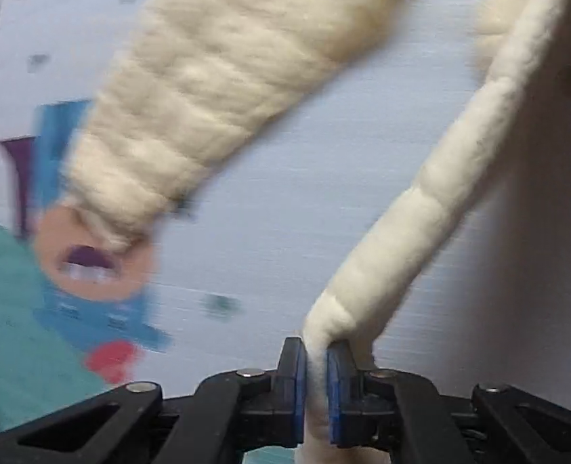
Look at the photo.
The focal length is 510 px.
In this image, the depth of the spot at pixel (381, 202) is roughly 32.4 centimetres.
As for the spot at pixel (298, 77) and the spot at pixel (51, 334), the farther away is the spot at pixel (51, 334).
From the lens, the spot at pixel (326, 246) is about 34.3 centimetres away.
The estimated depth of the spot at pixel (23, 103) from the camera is 48.2 centimetres.
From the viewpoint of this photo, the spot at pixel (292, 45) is 34.2 centimetres away.
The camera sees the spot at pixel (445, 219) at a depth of 16.3 centimetres.
